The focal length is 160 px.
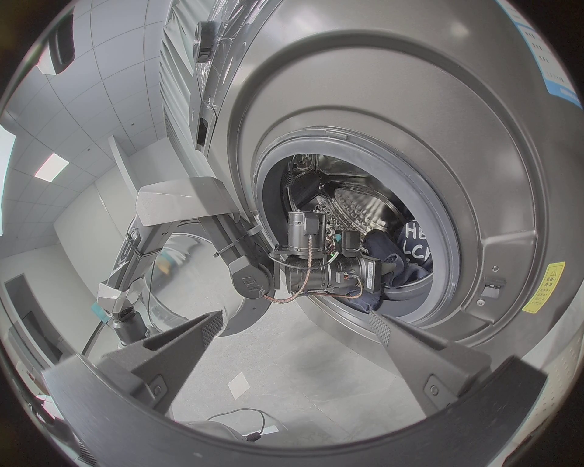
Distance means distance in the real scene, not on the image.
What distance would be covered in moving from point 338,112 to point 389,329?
149 millimetres

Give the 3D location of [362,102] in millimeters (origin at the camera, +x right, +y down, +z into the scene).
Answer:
(46, -87, 80)

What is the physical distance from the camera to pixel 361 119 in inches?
3.53

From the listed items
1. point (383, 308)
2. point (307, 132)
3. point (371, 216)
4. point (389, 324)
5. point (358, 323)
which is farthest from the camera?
point (371, 216)

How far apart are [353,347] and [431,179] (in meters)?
0.54

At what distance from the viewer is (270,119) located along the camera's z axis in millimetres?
148

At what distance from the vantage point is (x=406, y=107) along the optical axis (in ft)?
0.21

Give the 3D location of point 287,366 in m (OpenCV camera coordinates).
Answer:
(-0.017, 0.504, 0.489)

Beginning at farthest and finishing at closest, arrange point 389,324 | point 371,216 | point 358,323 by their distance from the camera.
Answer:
point 371,216 > point 358,323 > point 389,324

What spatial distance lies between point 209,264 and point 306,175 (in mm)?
393

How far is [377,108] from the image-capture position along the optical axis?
0.252ft

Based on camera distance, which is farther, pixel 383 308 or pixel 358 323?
pixel 358 323

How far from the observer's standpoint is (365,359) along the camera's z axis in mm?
395

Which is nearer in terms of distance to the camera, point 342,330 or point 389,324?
point 389,324

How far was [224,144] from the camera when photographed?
9.26 inches

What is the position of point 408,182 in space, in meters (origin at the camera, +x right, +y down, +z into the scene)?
(0.077, -0.034, 0.089)

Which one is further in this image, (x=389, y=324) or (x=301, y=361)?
(x=301, y=361)

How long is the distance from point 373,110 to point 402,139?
0.03 metres

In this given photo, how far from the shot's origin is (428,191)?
8.1 centimetres

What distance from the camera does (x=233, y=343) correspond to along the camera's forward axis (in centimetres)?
69.1

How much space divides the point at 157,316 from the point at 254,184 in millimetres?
503

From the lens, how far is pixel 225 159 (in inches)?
10.60

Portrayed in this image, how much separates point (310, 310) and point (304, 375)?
9.54 inches
